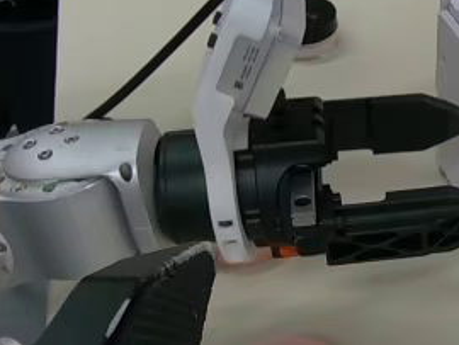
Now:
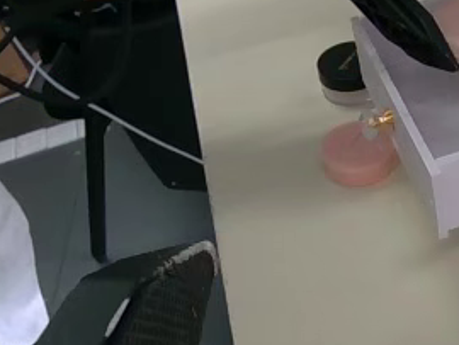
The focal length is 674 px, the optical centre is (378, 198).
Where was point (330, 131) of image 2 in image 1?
hidden
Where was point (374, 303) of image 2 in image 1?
out of view
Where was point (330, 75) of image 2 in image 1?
hidden
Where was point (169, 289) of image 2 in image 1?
on the gripper
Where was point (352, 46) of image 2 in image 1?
hidden
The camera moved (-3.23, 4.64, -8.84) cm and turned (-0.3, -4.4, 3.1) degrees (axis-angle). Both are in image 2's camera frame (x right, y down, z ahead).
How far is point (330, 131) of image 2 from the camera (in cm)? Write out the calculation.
Match in image 1: hidden, so can't triangulate
Depth by eye ≈ 48.8 cm
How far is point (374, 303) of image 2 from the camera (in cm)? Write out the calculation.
Match in image 1: out of view, so can't triangulate
Depth by eye ≈ 38.6 cm
